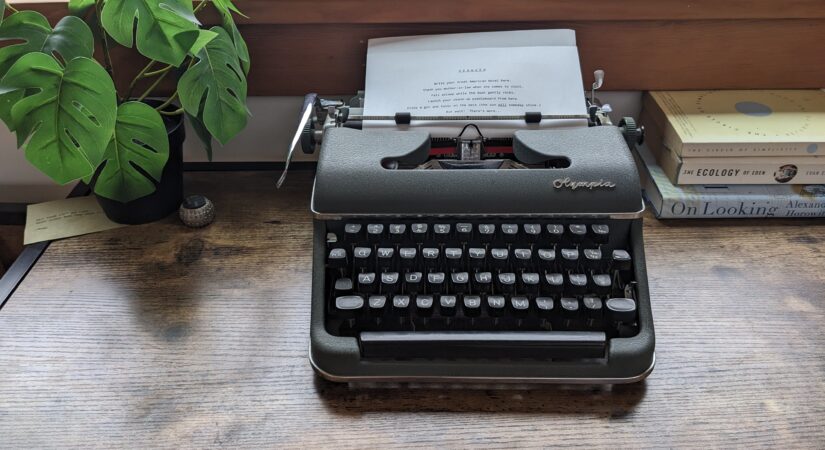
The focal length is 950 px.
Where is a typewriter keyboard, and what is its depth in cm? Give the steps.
Pixel: (481, 288)
Edges: (325, 285), (631, 288)
Apparent size = √((631 - 325)² + (288 - 285)²) = 306 px
Actual size ≈ 29.0 cm
Depth = focal length · actual size / apparent size = 950 · 29.0 / 306 = 90.0 cm
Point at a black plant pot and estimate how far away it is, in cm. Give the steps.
Pixel: (164, 187)
Edges: (132, 224), (182, 115)
Apparent size = √((182 - 132)² + (224 - 115)²) = 120 px
Actual size ≈ 13.6 cm
Depth = focal length · actual size / apparent size = 950 · 13.6 / 120 = 107.7 cm
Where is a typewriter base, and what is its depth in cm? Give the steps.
Pixel: (483, 372)
Edges: (309, 348), (654, 345)
Apparent size = √((654 - 309)² + (348 - 345)²) = 345 px
Actual size ≈ 31.6 cm
Depth = focal length · actual size / apparent size = 950 · 31.6 / 345 = 87.0 cm
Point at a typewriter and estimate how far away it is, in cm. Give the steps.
Pixel: (476, 253)
Edges: (314, 229), (644, 277)
Apparent size = √((644 - 314)² + (277 - 229)²) = 333 px
Actual size ≈ 32.1 cm
Depth = focal length · actual size / apparent size = 950 · 32.1 / 333 = 91.6 cm
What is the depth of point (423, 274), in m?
0.914
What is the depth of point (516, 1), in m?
1.100
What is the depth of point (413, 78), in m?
1.052
